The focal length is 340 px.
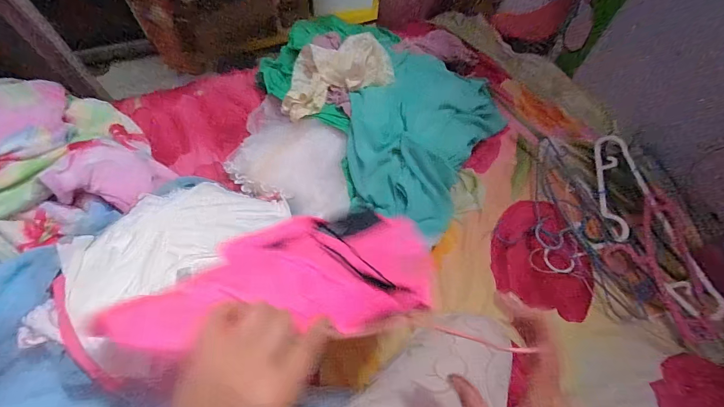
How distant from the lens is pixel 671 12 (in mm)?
658

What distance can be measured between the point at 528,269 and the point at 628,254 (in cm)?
18.2

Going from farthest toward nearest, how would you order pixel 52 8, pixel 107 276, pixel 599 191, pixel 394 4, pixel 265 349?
1. pixel 52 8
2. pixel 394 4
3. pixel 599 191
4. pixel 107 276
5. pixel 265 349

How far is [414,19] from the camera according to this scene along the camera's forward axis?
1.01 metres

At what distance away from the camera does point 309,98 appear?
694 mm

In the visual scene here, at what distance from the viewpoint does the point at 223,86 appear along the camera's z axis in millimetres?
834

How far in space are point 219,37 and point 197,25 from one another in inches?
4.24

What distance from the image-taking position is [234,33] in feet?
5.43

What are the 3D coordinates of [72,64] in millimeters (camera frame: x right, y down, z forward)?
(-835, -401, 973)

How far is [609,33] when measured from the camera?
75.3cm

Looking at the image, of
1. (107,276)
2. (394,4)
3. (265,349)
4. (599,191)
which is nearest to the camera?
(265,349)

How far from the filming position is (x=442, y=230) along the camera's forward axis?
2.174ft

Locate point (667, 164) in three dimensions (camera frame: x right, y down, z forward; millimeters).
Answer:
(606, -78, 695)

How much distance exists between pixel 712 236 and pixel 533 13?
60.3 cm

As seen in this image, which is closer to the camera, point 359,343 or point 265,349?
point 265,349

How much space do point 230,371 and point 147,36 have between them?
1.74 meters

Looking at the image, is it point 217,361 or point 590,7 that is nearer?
point 217,361

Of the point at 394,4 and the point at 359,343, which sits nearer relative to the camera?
the point at 359,343

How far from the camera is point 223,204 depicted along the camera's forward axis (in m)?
0.60

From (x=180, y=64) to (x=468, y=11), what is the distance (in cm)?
135.7

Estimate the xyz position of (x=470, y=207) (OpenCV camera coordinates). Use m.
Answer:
(0.222, 0.008, 0.710)

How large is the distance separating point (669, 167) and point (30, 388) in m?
1.10

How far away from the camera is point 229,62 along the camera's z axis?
1.73m
